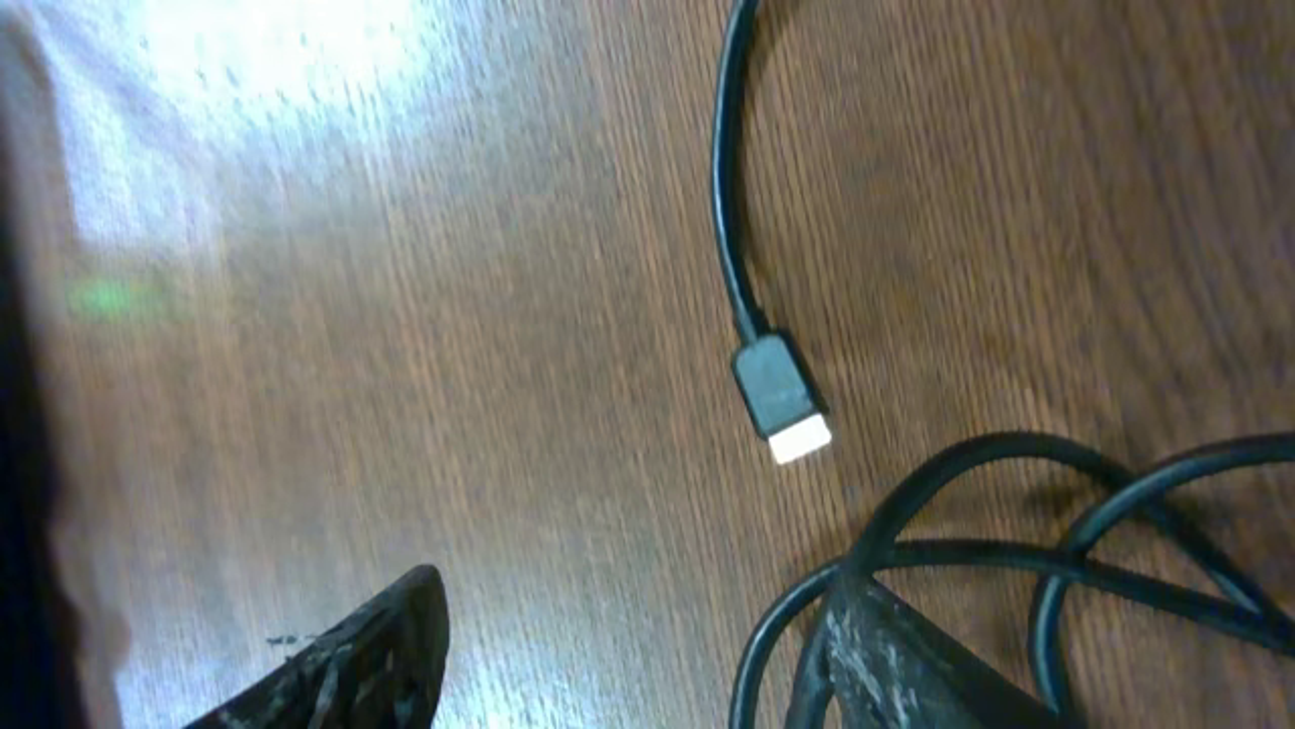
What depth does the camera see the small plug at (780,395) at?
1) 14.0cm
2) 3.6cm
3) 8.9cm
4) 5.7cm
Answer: 1) 14.0cm
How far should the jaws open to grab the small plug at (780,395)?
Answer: 1.4cm
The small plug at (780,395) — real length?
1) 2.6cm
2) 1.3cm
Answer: 1) 2.6cm
